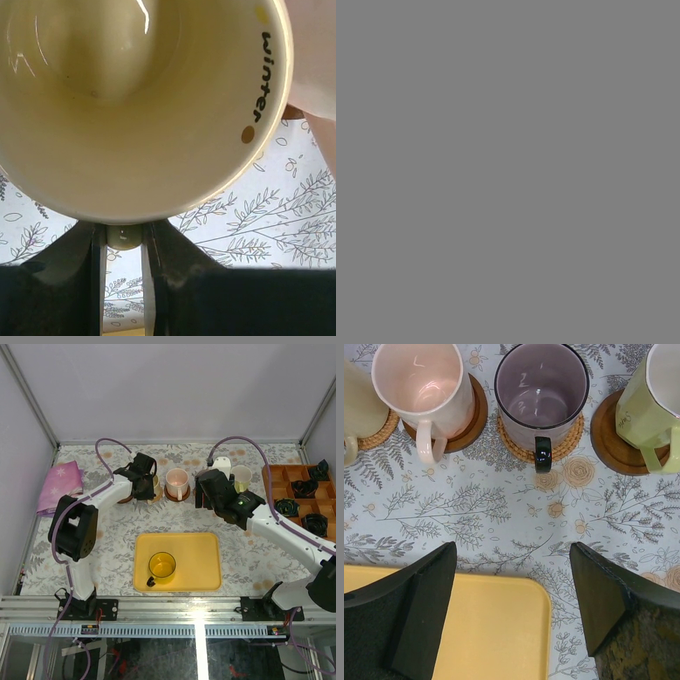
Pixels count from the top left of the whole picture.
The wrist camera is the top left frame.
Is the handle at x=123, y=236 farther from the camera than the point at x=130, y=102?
No.
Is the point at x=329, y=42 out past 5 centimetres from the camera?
Yes.
